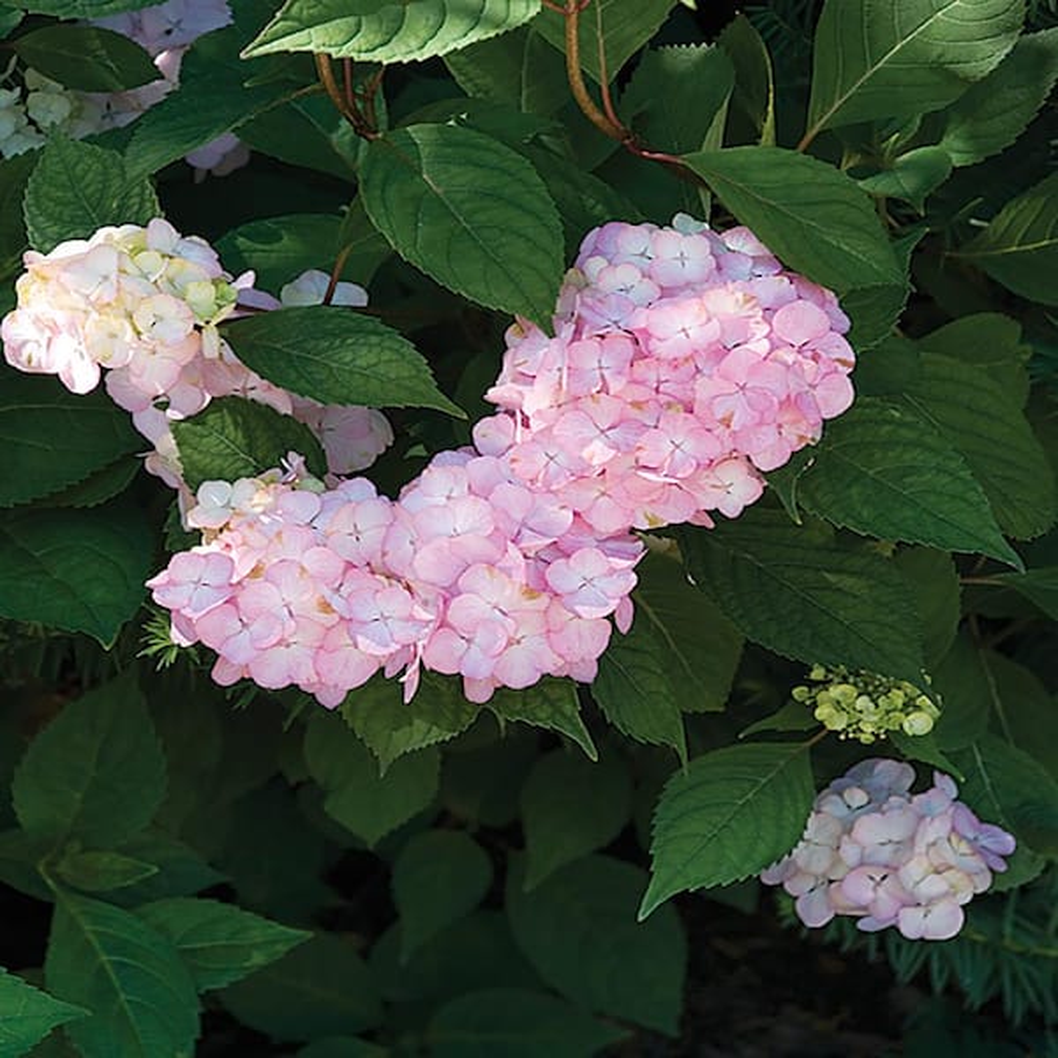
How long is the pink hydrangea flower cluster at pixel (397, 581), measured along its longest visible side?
That's around 0.180 m.

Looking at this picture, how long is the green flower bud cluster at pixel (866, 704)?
That's around 0.064 m.

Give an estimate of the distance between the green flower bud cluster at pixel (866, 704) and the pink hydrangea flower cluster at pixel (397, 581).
~0.245 m

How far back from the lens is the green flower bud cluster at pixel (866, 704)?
Looks like 1.148 m.

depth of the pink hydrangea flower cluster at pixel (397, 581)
1.009 m or so.

